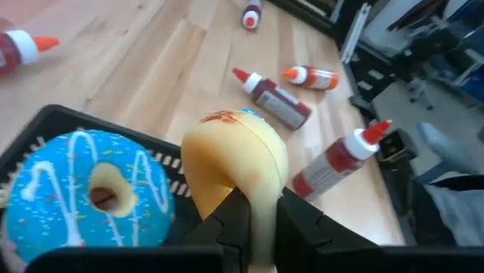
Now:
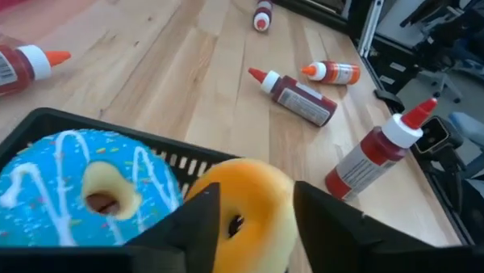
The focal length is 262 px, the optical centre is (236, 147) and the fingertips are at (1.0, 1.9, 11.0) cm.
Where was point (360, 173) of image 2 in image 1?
[322, 177]
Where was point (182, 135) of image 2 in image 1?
[164, 130]
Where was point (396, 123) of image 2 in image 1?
[356, 138]
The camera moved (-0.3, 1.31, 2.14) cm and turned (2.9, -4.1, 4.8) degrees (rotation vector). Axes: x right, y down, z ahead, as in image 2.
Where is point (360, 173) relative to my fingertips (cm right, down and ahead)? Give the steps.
Match in image 1: (322, 177)
Lens distortion: small
Without the rotation = (322, 177) rotated by (-2.9, 4.1, -4.8) degrees = (347, 183)
Disparity in x = 347 − 360 = -13 px
Pixels from centre = 347 − 236 = 111 px
Depth = (focal length × move right − pixels from centre × move ahead) ÷ disparity = (262 × (-0.3) − 111 × 2.14) ÷ (-13) = (-78.6 − 237.54) ÷ (-13) = -316.14 ÷ (-13) = 24.3 cm
Right of the camera = (x − centre x) × depth ÷ focal length = (360 − 236) × 24.3 ÷ 262 = 11.5 cm
Down from the camera = (y − centre y) × depth ÷ focal length = (173 − 147) × 24.3 ÷ 262 = 2.4 cm
Offset = (right, down, depth) − fingertips = (11.5, 2.4, 24.3) − (1.0, 1.9, 11.0) = (10.5, 0.5, 13.3) cm
Would closing now pinch that exact spot? no
